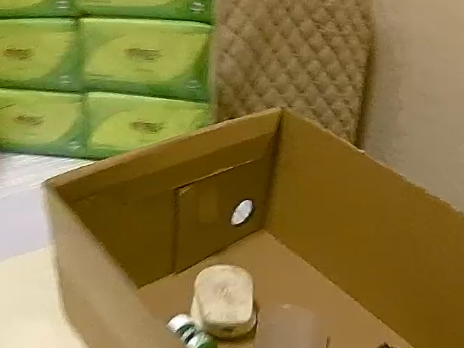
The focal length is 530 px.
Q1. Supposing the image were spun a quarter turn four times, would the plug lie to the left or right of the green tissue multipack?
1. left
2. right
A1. 2

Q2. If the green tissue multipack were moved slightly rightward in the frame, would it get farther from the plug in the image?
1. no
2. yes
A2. 1

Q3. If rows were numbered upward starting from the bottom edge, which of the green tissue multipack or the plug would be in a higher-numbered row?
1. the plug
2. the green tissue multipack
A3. 2

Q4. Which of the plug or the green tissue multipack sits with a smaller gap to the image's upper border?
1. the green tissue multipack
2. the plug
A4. 1

